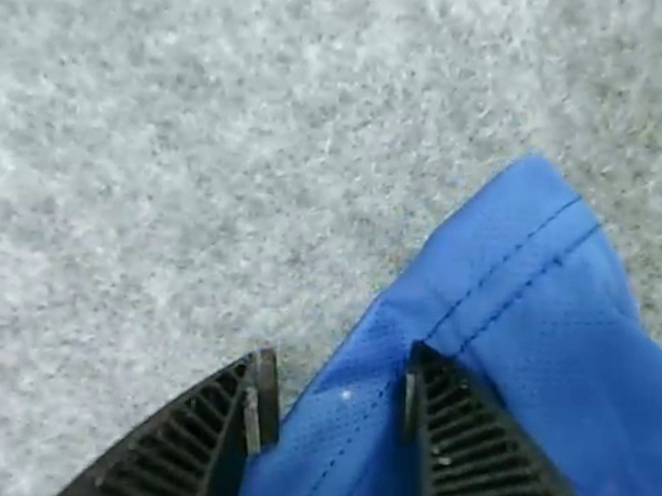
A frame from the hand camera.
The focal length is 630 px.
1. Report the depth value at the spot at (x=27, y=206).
11.4 centimeters
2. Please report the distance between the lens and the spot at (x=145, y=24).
11.3 centimeters
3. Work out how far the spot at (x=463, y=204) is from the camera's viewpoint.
11.9 centimeters
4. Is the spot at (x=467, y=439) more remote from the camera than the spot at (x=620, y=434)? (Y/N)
N
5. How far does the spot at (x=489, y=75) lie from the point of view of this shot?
12.1 centimeters
